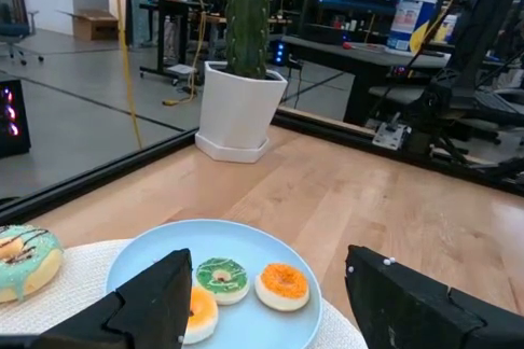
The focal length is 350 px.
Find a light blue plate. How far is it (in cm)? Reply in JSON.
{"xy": [260, 338], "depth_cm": 28.5}
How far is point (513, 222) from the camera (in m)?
0.53
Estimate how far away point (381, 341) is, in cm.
8.4
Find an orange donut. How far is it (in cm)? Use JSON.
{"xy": [281, 288], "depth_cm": 30.9}
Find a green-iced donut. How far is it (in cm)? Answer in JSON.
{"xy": [220, 274], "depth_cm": 32.2}
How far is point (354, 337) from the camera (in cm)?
29.8
